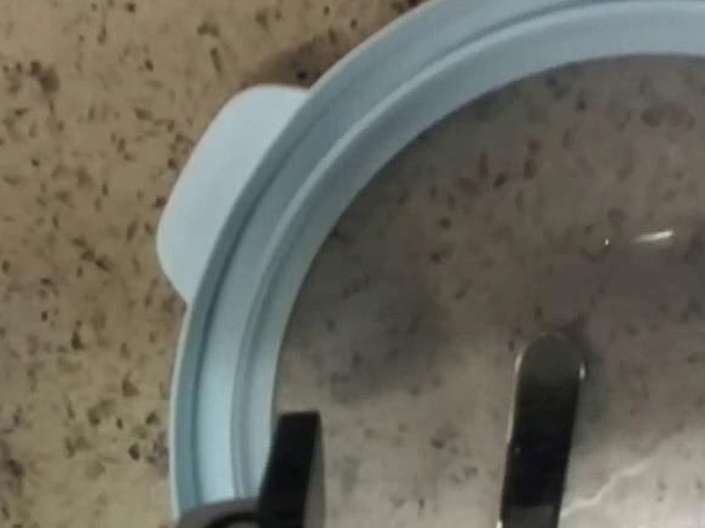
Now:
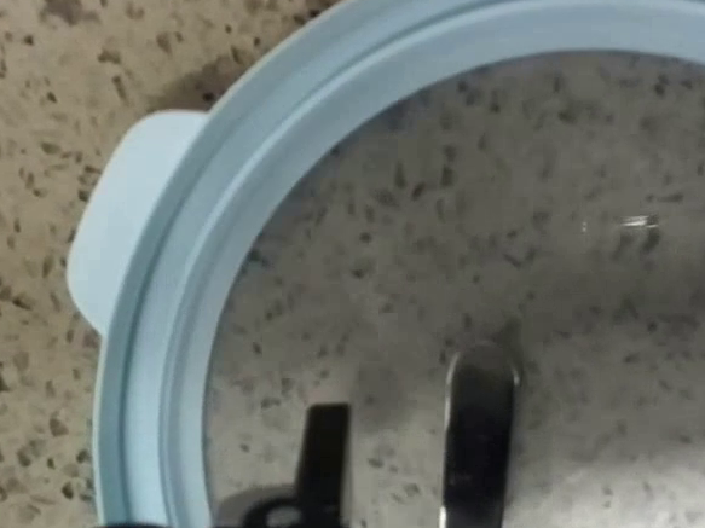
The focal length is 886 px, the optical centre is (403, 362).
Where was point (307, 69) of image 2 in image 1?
[405, 56]
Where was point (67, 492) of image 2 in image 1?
[133, 453]
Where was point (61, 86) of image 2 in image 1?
[158, 54]
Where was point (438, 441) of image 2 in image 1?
[501, 426]
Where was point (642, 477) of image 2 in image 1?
[696, 474]
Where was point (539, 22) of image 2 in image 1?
[633, 26]
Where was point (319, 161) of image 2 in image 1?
[406, 146]
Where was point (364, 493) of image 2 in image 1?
[425, 472]
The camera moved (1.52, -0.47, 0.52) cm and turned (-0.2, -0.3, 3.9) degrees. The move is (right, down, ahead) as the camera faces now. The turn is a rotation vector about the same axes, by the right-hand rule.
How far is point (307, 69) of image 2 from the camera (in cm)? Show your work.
Same point in image 1: (405, 56)
Lens distortion: small
Corrected for the turn = (405, 56) rotated by (0.2, 0.3, -3.9) degrees = (389, 53)
Shift in x = 389 - 307 = 82 px
Pixels from centre = 389 - 403 = -14 px
Depth = (focal length * move right - pixels from centre * move ahead) / shift = (886 * 1.52 - (-14) * 0.52) / 82 = (1346.72 - (-7.28)) / 82 = 1354 / 82 = 16.5 cm
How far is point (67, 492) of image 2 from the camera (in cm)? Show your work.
Same point in image 1: (133, 453)
Lens distortion: small
Corrected for the turn = (133, 453) rotated by (0.2, 0.3, -3.9) degrees = (145, 468)
Shift in x = 145 - 67 = 78 px
Pixels from centre = 145 - 403 = -258 px
Depth = (focal length * move right - pixels from centre * move ahead) / shift = (886 * 1.52 - (-258) * 0.52) / 78 = (1346.72 - (-134.16)) / 78 = 1480.88 / 78 = 19.0 cm
